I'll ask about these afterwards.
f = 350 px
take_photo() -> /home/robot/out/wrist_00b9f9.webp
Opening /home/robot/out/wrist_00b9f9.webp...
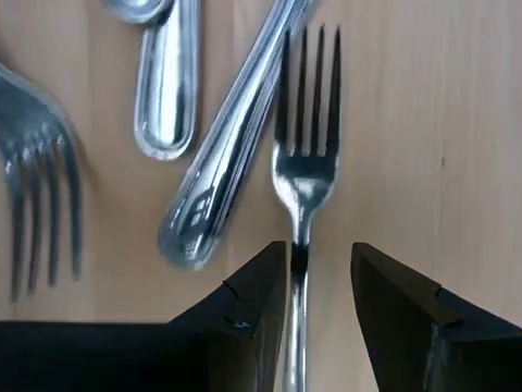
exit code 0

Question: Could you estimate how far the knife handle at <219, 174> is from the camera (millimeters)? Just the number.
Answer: 113

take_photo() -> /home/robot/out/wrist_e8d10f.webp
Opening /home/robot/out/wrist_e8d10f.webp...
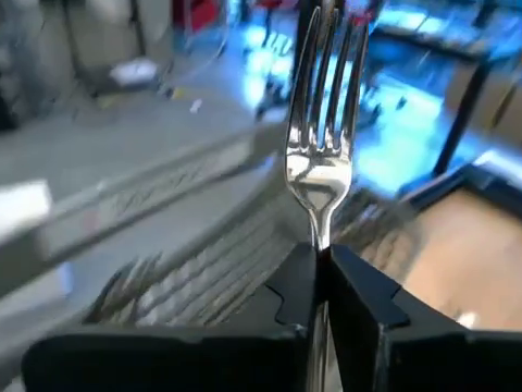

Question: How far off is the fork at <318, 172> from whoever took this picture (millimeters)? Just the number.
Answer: 113

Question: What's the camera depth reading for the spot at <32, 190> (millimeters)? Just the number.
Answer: 1368

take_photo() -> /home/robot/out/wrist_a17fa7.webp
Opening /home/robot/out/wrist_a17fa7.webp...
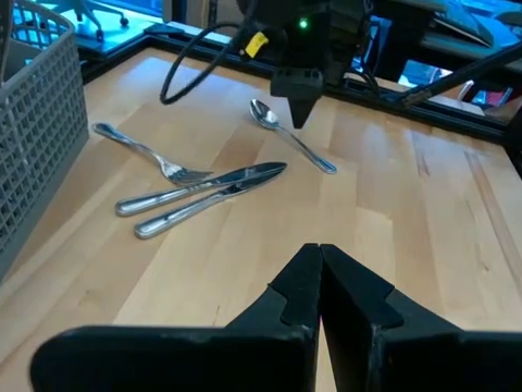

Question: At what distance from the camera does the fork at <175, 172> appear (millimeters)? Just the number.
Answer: 423

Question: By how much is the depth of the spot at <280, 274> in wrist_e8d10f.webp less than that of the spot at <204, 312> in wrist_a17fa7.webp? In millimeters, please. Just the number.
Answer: 215

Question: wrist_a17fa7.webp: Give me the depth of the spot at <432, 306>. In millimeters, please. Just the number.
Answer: 338

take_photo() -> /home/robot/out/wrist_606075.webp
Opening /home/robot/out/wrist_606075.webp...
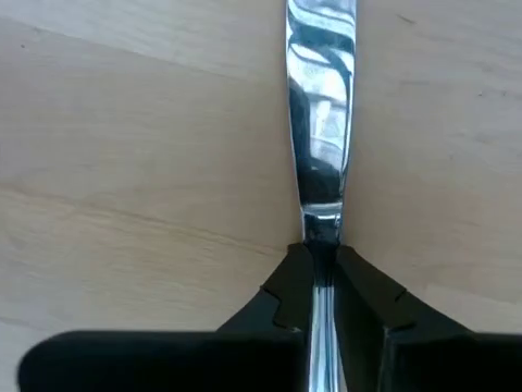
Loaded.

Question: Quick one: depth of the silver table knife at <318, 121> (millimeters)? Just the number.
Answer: 88

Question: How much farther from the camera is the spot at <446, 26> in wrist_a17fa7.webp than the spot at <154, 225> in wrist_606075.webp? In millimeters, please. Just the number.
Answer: 850

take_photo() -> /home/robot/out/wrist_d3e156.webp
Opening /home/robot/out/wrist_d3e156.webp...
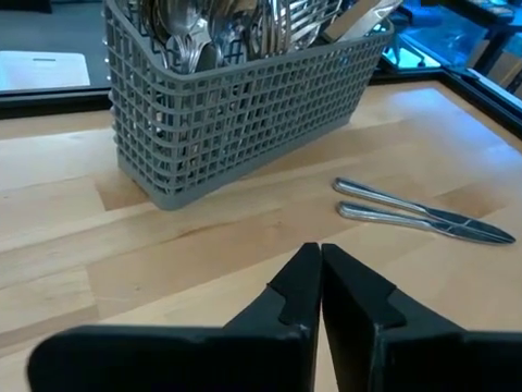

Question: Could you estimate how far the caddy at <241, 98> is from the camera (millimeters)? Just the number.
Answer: 285

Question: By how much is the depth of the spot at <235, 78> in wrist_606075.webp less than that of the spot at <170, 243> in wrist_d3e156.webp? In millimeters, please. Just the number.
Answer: 203

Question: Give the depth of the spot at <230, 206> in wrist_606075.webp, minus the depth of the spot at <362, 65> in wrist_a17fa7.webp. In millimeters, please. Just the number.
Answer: -543

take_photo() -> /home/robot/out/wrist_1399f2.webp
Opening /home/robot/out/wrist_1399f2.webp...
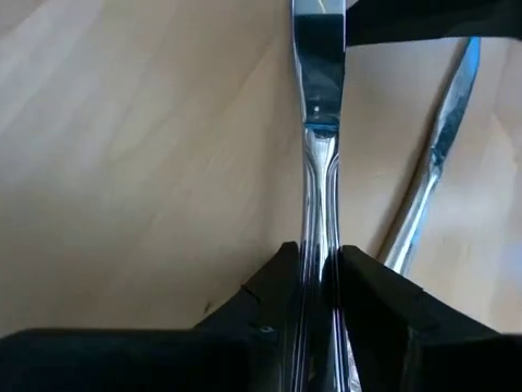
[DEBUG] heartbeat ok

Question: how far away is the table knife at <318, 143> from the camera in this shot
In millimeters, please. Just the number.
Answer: 106

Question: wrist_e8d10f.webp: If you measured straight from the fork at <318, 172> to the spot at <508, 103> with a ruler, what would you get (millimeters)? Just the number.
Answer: 3126

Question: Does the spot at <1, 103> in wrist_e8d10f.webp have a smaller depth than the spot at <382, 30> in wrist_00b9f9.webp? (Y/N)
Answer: N.

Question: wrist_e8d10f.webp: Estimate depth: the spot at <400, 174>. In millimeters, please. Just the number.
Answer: 2142

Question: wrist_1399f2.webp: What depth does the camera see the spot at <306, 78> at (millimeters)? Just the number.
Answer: 107

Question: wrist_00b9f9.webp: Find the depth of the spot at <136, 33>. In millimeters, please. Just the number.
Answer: 113

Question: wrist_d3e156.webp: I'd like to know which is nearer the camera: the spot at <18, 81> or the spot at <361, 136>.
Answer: spot at <361, 136>

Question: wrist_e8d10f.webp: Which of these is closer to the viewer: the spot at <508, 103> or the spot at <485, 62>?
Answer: spot at <485, 62>

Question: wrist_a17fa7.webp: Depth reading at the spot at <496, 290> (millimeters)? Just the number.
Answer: 367

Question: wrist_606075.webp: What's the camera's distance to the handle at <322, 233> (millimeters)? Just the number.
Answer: 95

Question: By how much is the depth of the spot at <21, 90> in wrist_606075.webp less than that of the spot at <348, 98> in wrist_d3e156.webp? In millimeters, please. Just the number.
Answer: 347

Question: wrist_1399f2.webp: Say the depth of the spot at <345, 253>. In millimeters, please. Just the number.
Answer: 95

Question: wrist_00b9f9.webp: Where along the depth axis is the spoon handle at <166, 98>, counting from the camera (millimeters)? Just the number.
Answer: 111

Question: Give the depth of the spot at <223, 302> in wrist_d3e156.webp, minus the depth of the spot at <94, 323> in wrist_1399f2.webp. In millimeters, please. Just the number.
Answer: 191

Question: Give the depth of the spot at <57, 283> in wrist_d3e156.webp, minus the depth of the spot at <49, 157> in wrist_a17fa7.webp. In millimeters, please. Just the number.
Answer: -96

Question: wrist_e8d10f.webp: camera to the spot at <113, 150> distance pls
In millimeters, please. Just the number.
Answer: 2131

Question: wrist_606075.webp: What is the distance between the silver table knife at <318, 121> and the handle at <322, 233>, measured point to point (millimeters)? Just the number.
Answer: 30

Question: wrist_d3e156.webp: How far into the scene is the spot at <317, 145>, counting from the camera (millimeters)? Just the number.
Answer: 439

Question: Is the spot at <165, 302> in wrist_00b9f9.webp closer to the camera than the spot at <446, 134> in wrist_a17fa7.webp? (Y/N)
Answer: Y.

